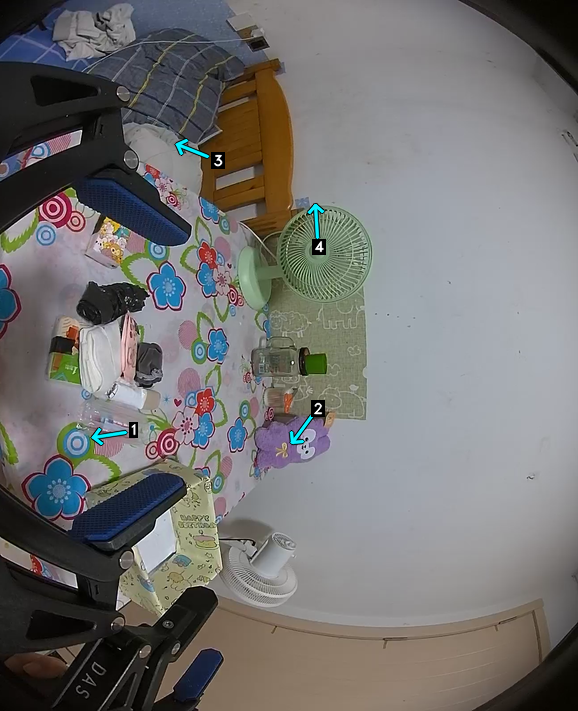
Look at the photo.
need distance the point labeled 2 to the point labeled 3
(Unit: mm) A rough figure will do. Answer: 935
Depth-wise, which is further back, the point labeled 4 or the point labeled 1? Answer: point labeled 4
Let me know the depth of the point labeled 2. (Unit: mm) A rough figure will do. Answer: 708
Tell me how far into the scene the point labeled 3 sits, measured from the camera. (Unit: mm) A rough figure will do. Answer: 599
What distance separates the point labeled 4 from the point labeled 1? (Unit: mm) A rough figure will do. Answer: 813
